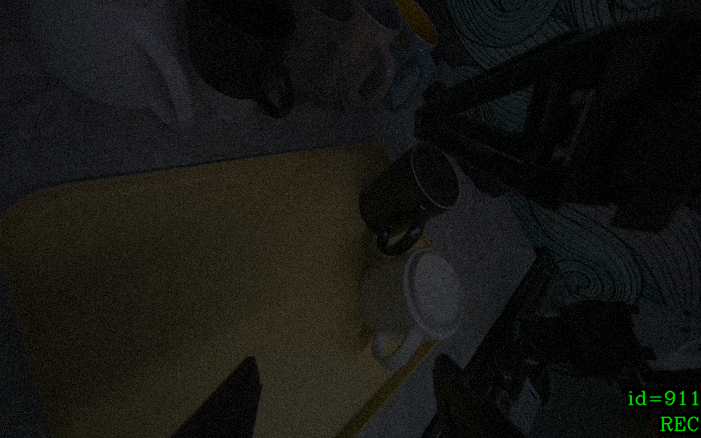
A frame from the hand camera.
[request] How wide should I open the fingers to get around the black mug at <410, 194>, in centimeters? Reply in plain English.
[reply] Close to 7.5 centimeters.
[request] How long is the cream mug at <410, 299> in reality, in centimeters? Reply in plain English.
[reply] Looks like 10.7 centimeters.
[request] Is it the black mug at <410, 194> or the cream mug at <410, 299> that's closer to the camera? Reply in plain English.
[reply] The cream mug is closest.
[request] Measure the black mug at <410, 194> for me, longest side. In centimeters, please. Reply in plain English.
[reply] I make the black mug at <410, 194> about 12.1 centimeters.
